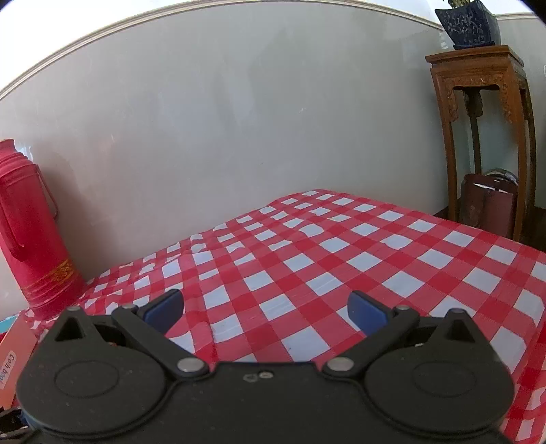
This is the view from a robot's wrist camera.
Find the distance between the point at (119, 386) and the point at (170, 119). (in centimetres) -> 53.2 cm
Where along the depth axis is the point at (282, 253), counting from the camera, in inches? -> 13.6 in
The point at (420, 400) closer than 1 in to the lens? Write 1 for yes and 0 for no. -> 0
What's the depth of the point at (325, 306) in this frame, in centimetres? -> 22.4 cm
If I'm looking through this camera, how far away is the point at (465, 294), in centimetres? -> 16.4 cm
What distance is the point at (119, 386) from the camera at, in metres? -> 0.043 m
